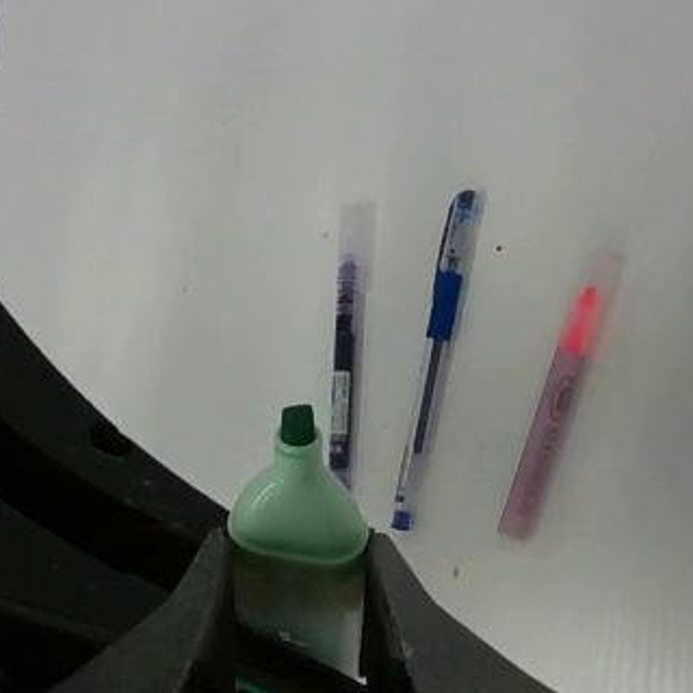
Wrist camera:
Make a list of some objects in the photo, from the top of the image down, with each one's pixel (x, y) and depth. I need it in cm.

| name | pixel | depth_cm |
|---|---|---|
| blue pen | [455, 245] | 36.6 |
| pink highlighter | [583, 321] | 32.4 |

